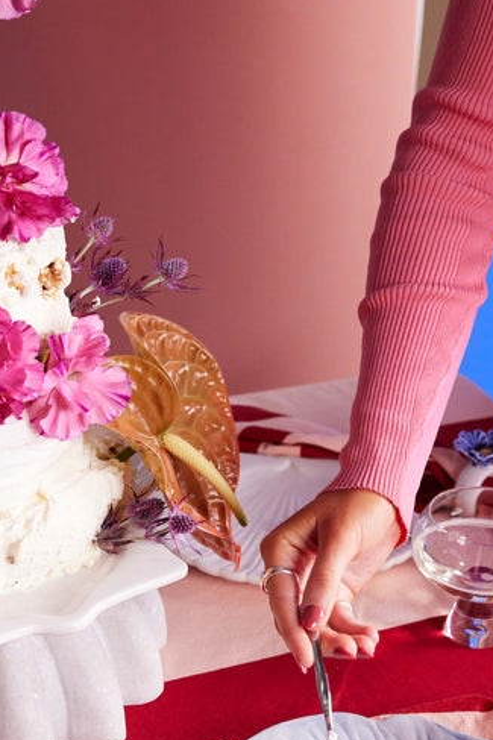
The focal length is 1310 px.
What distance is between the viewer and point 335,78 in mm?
2715

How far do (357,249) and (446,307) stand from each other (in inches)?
67.4

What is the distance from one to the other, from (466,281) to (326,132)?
63.3 inches

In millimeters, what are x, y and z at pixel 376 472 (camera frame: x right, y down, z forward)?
(110, 86, 1098)

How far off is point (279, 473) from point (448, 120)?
15.1 inches

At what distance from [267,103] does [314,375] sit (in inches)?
24.3

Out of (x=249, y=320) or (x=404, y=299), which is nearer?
(x=404, y=299)

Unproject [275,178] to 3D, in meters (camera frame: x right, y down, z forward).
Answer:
(0.06, -0.40, 2.74)

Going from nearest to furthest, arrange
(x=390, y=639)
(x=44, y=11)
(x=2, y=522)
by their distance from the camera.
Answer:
(x=2, y=522), (x=390, y=639), (x=44, y=11)

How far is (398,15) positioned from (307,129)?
0.29 m

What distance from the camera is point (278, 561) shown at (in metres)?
1.05

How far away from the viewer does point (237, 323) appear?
282 centimetres

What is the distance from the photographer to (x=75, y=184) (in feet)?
8.51

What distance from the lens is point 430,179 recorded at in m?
1.20

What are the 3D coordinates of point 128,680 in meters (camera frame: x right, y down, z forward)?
(-0.09, 0.24, 1.02)

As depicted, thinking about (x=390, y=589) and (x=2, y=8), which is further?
(x=390, y=589)

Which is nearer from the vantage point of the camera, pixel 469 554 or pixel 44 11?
pixel 469 554

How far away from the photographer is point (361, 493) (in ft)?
3.57

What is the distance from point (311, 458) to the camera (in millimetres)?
1360

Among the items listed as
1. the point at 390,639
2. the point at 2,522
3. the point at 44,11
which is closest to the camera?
the point at 2,522

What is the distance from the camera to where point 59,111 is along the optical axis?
2.51 metres

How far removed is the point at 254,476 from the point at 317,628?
14.3 inches

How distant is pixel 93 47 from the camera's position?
248 centimetres
